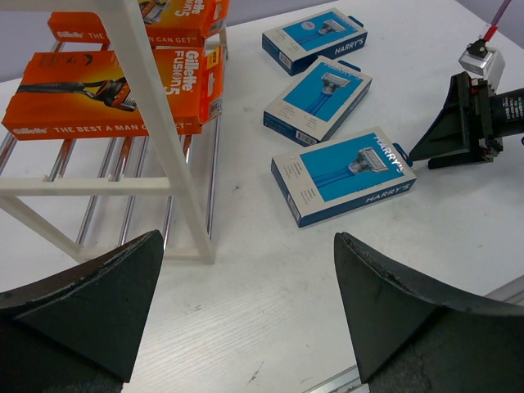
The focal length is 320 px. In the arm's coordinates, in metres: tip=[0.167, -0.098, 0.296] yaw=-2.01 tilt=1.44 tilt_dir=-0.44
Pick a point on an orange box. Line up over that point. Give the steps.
Orange box: pixel (74, 94)
Spot straight below the gripper: (254, 337)
Gap right in the image ≈ -0.175 m
Gap up in the image ≈ 0.178 m
Image right, in the arm's axes = (cos(yaw), sin(yaw)) = (cos(-2.01), sin(-2.01)) = (-0.425, -0.905)
Image up, in the arm's axes = (-sin(yaw), cos(yaw)) = (0.905, -0.425)
Move = gap right * image right + gap up * image up = -0.175 * (-0.425, -0.905) + 0.178 * (0.905, -0.425) = (0.235, 0.083) m
New position = tip + move = (0.167, -0.098) + (0.235, 0.083) = (0.402, -0.015) m
Distance to move = sqrt(0.235^2 + 0.083^2) = 0.249 m
Already lined up (within 0.02 m)? 0.249 >= 0.02, so no
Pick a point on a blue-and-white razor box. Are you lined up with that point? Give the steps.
Blue-and-white razor box: pixel (312, 108)
Spot straight below the gripper: (254, 337)
Gap right in the image ≈ 0.089 m
Gap up in the image ≈ 0.358 m
Image right, in the arm's axes = (cos(yaw), sin(yaw)) = (cos(-2.01), sin(-2.01)) = (-0.425, -0.905)
Image up, in the arm's axes = (-sin(yaw), cos(yaw)) = (0.905, -0.425)
Move = gap right * image right + gap up * image up = 0.089 * (-0.425, -0.905) + 0.358 * (0.905, -0.425) = (0.286, -0.233) m
New position = tip + move = (0.167, -0.098) + (0.286, -0.233) = (0.453, -0.331) m
Distance to move = sqrt(0.286^2 + (-0.233)^2) = 0.369 m
Lined up (within 0.02 m)? 0.369 >= 0.02, so no
